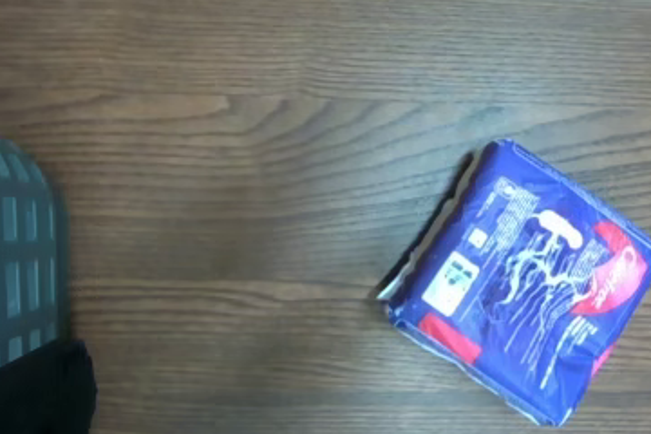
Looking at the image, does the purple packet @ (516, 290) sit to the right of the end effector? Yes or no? yes
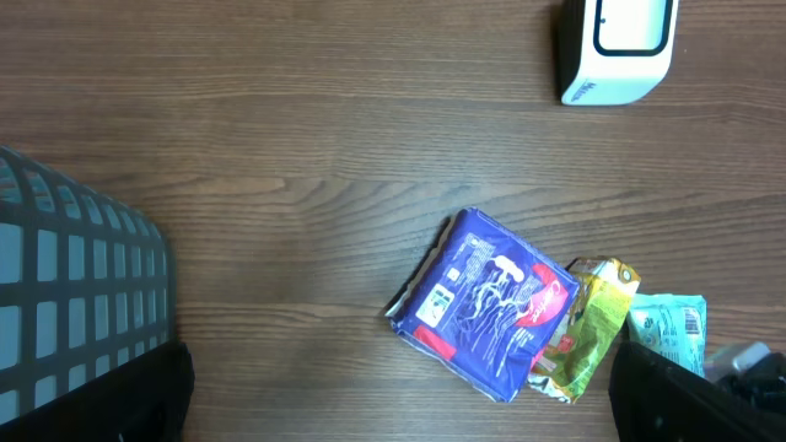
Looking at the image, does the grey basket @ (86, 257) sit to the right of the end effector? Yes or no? no
